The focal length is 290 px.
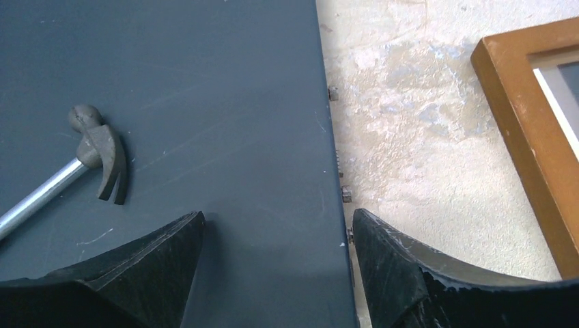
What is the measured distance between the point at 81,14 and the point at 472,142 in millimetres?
299

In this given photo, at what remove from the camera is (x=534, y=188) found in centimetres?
16.3

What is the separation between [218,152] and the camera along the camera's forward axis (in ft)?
0.541

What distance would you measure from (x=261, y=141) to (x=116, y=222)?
92 mm

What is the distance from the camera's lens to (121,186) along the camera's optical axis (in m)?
0.163

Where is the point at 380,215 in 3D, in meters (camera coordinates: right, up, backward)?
(0.054, -0.030, -0.182)

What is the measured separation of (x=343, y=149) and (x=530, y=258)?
0.401 ft

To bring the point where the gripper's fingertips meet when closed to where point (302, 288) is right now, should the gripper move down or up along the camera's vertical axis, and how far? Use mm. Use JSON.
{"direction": "down", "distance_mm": 31}

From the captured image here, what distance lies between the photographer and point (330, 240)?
0.140 m

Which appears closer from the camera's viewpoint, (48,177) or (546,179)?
(546,179)

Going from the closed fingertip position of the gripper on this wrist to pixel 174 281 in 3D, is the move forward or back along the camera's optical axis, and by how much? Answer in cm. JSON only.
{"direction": "back", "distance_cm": 3.8}

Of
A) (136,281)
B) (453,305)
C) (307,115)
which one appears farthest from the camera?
(307,115)

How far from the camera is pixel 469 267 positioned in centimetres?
7.8

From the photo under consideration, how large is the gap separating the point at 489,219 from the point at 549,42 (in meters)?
0.115

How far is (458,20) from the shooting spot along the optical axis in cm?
21.8

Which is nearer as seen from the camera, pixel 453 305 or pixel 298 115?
pixel 453 305

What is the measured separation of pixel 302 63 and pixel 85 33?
0.170m

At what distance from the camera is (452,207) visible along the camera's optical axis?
0.579ft

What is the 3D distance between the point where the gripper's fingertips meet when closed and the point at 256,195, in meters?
0.016

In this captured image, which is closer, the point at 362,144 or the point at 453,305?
the point at 453,305

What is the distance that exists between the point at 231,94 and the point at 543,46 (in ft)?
0.635

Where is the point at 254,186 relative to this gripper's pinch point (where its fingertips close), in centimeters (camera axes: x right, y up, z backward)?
(-1.3, 1.5, -0.7)

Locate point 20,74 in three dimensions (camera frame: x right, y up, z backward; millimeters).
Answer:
(-200, 67, -212)

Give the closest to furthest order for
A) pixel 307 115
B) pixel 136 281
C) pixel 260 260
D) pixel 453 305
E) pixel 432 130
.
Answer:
pixel 453 305 → pixel 136 281 → pixel 260 260 → pixel 307 115 → pixel 432 130

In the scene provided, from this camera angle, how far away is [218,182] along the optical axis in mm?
159

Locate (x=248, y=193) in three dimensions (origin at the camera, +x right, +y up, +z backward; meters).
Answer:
(-0.024, -0.014, -0.154)

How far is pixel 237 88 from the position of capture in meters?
0.177
